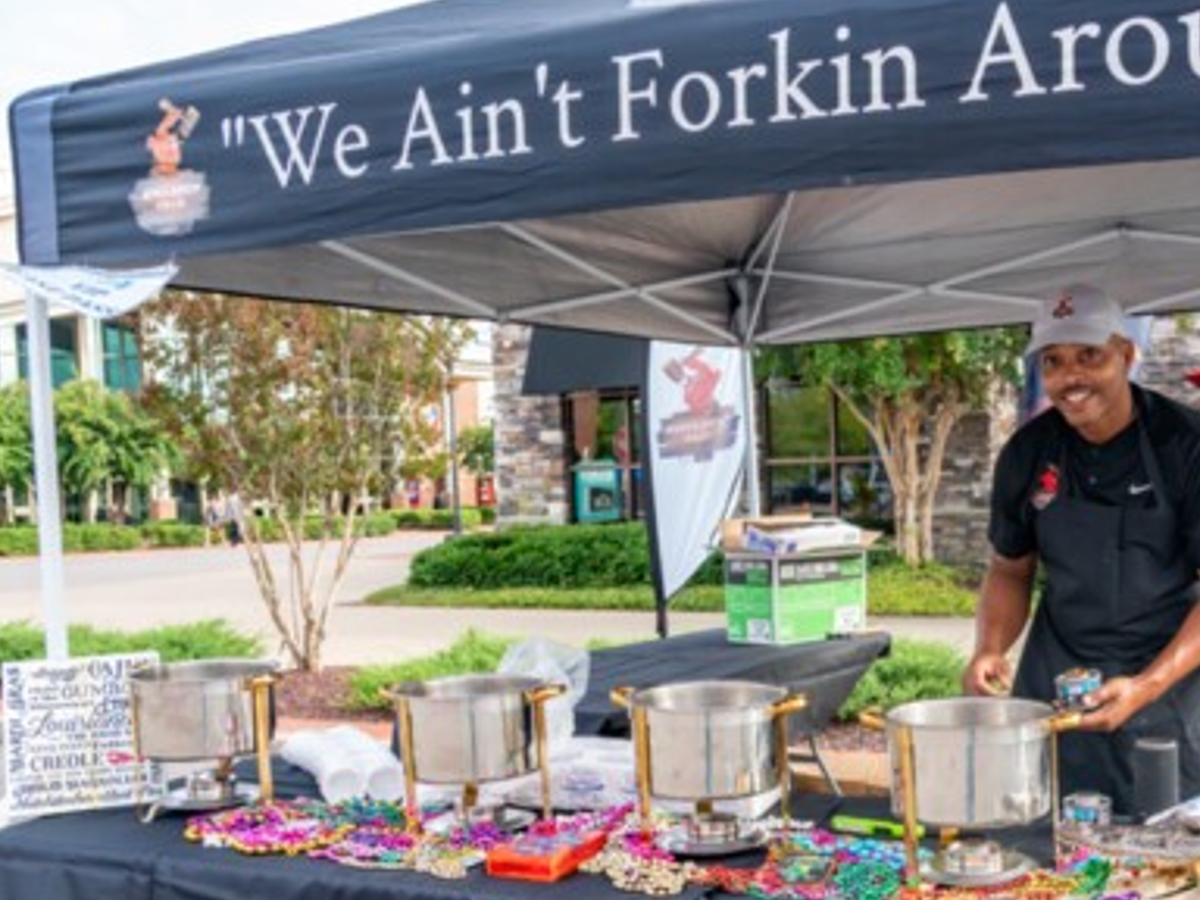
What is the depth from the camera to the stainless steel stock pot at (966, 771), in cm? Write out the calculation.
Edge pixels: (879, 721), (1074, 721)
Actual span across the line of sight ~ 27.6 cm
Span in the image = 1074 - 879 = 195 px
Focal length ~ 1420 px
Distance = focal length * actual span / span in the image = 1420 * 27.6 / 195 = 201.0 cm
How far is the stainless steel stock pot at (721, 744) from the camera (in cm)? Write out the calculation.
Edge pixels: (612, 701), (806, 701)
Actual span across the line of sight ~ 30.0 cm
Span in the image = 806 - 612 = 194 px
Distance = focal length * actual span / span in the image = 1420 * 30.0 / 194 = 219.6 cm
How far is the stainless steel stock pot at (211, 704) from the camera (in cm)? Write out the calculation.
Edge pixels: (130, 678), (276, 678)
Actual span across the line of sight ~ 28.0 cm
Span in the image = 276 - 130 = 146 px
Distance = focal length * actual span / span in the image = 1420 * 28.0 / 146 = 272.3 cm
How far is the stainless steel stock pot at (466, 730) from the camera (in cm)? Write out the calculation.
Edge pixels: (392, 707), (563, 690)
Actual span across the line of sight ~ 29.3 cm
Span in the image = sqrt((563 - 392)**2 + (707 - 690)**2) = 172 px
Distance = focal length * actual span / span in the image = 1420 * 29.3 / 172 = 241.9 cm
